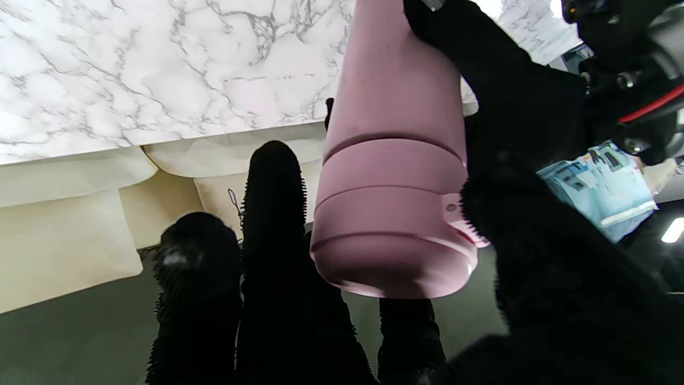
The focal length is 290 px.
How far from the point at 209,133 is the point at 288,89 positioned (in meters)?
0.145

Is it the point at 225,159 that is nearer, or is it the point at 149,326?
the point at 149,326

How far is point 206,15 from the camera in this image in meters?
0.246

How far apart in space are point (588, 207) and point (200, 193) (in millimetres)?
3190

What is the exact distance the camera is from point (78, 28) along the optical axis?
0.215 meters

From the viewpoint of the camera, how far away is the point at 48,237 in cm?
42.2

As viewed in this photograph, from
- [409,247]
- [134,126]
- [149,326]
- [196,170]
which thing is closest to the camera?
[409,247]

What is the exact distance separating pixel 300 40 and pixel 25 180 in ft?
1.473

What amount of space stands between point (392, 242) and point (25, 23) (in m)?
0.289

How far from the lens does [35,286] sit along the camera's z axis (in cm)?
39.7

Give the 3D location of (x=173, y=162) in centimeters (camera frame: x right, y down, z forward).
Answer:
(-30.2, -6.3, 54.7)

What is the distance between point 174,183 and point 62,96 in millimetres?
289

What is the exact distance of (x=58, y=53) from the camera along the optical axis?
0.229 m

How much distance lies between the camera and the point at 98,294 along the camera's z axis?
0.433 meters

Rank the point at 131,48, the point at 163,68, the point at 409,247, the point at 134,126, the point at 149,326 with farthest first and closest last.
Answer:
the point at 149,326 → the point at 134,126 → the point at 163,68 → the point at 131,48 → the point at 409,247

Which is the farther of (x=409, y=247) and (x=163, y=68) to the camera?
(x=163, y=68)

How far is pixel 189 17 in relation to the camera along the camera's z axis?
0.242m

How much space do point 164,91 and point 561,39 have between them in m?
0.730

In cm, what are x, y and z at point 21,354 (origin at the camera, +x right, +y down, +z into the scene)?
(-40.8, 20.5, 36.8)

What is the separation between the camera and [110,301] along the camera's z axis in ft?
1.442

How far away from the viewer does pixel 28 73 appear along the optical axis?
23.5 centimetres

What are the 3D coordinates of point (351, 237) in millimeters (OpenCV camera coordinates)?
(6, 13, 94)
